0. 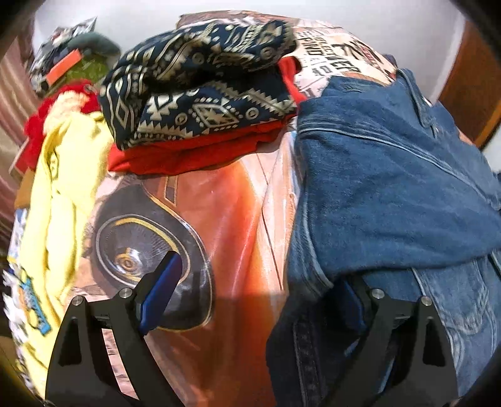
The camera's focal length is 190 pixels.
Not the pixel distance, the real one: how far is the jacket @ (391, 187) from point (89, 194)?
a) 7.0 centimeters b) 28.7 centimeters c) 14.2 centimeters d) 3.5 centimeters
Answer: b) 28.7 centimeters
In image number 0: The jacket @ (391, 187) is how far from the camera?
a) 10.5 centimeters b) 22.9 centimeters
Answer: a) 10.5 centimeters
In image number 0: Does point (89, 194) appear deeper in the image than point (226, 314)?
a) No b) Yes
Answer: b) Yes
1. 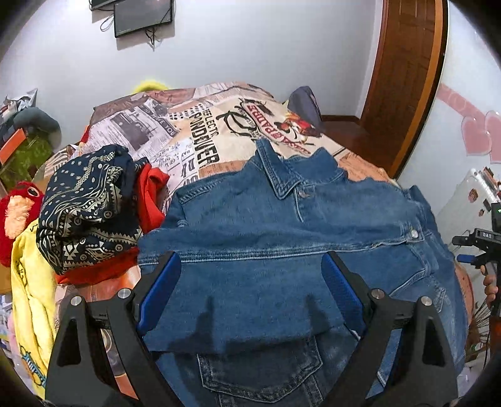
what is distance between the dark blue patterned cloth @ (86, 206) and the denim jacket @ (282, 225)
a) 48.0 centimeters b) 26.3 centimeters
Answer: b) 26.3 centimeters
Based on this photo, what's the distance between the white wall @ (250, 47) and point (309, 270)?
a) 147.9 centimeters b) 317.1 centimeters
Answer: a) 147.9 centimeters
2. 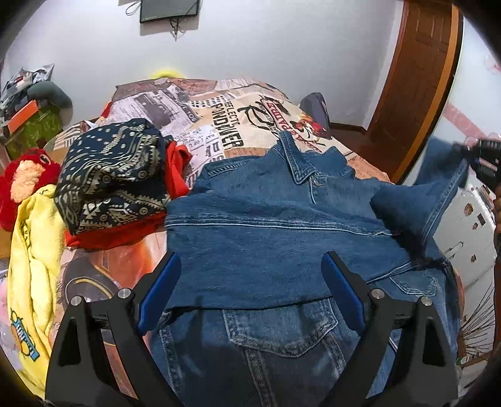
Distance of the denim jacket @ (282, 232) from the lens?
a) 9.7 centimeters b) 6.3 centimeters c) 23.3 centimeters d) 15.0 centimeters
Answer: c) 23.3 centimeters
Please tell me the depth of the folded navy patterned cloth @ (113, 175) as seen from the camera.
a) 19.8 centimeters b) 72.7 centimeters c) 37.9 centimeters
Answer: a) 19.8 centimeters
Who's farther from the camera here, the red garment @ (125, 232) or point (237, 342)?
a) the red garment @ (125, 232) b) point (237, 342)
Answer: a) the red garment @ (125, 232)
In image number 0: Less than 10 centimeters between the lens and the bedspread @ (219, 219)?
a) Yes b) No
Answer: b) No
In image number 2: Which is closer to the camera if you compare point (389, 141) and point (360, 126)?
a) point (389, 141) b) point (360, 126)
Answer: a) point (389, 141)
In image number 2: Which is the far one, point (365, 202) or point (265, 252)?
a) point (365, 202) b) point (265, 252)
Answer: a) point (365, 202)
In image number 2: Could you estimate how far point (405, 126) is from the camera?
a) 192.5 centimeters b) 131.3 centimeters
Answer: b) 131.3 centimeters
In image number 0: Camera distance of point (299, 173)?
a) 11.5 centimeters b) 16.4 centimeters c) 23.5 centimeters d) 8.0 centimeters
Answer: b) 16.4 centimeters
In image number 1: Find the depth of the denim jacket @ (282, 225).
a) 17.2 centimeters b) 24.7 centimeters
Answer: b) 24.7 centimeters
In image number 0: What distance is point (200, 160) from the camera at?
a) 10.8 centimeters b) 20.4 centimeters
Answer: b) 20.4 centimeters
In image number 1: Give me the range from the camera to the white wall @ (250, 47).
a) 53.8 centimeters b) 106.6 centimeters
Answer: b) 106.6 centimeters
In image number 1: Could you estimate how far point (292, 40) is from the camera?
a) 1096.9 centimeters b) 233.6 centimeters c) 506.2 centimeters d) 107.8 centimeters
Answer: d) 107.8 centimeters
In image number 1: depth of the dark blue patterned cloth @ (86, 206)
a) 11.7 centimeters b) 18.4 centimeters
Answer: b) 18.4 centimeters
